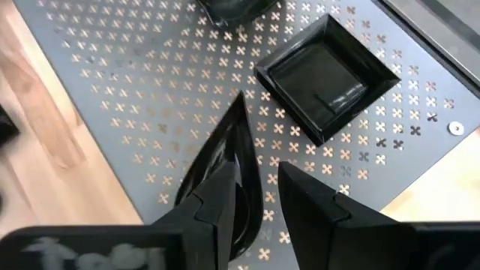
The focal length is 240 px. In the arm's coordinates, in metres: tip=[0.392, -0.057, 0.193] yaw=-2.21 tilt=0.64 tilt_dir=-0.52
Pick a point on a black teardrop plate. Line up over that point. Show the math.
Black teardrop plate: at (224, 153)
Going straight down, the gripper lands at: (262, 182)
Offset right in the image ≈ -0.023 m
Offset up in the image ≈ 0.017 m
Image right, in the arm's axes = (cos(yaw), sin(yaw)) = (cos(-2.21), sin(-2.21)) = (-0.597, -0.803)
Image up, in the arm's axes = (-sin(yaw), cos(yaw)) = (0.803, -0.597)
Move = offset right * image right + offset up * image up = -0.023 * (-0.597, -0.803) + 0.017 * (0.803, -0.597) = (0.027, 0.008) m
Goal = tip + move = (0.392, -0.057) + (0.027, 0.008) = (0.419, -0.049) m
Length of the move = sqrt(0.027^2 + 0.008^2) = 0.028 m
Lined up before moving (within 0.02 m)? 0.028 >= 0.02, so no
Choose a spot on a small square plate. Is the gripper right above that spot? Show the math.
Small square plate: at (328, 75)
Going straight down, the gripper lands at: (262, 182)
Offset right in the image ≈ 0.043 m
Offset up in the image ≈ 0.064 m
Image right, in the arm's axes = (cos(yaw), sin(yaw)) = (cos(-2.21), sin(-2.21)) = (-0.597, -0.803)
Image up, in the arm's axes = (-sin(yaw), cos(yaw)) = (0.803, -0.597)
Move = offset right * image right + offset up * image up = 0.043 * (-0.597, -0.803) + 0.064 * (0.803, -0.597) = (0.026, -0.073) m
Goal = tip + move = (0.392, -0.057) + (0.026, -0.073) = (0.418, -0.130) m
Length of the move = sqrt(0.026^2 + (-0.073)^2) = 0.077 m
Lined up (within 0.02 m)? 0.077 >= 0.02, so no
